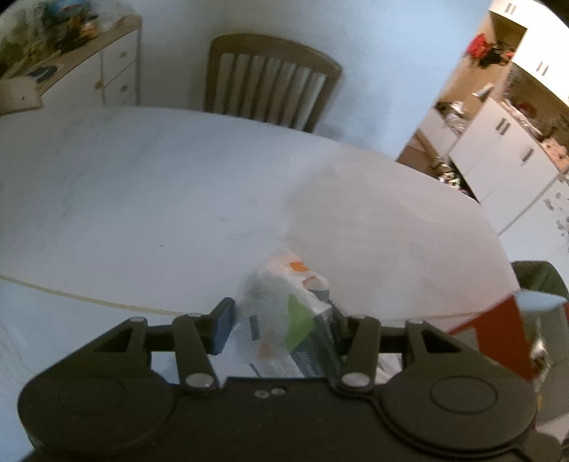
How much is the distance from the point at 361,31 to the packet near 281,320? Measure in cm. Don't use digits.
one hundred six centimetres
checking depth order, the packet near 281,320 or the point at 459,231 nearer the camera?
the packet near 281,320
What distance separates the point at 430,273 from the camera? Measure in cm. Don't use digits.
thirty-one centimetres
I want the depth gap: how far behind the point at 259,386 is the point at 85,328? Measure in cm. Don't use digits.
eleven centimetres
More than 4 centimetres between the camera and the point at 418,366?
yep
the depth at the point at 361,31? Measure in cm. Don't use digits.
seventy-two centimetres
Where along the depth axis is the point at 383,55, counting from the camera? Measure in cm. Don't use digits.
eighty centimetres
